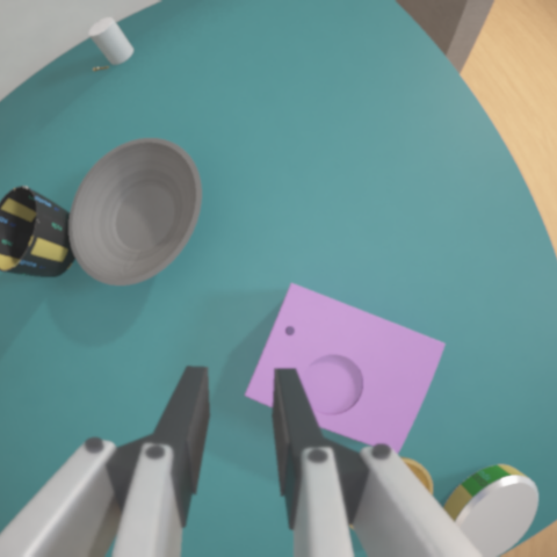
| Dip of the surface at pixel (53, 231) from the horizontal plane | 87 deg |
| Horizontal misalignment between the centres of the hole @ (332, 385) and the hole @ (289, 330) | 45 mm |
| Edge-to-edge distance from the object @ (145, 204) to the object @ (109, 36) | 160 mm |
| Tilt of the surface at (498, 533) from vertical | 90 deg |
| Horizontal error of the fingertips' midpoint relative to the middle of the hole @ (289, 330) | 25 mm |
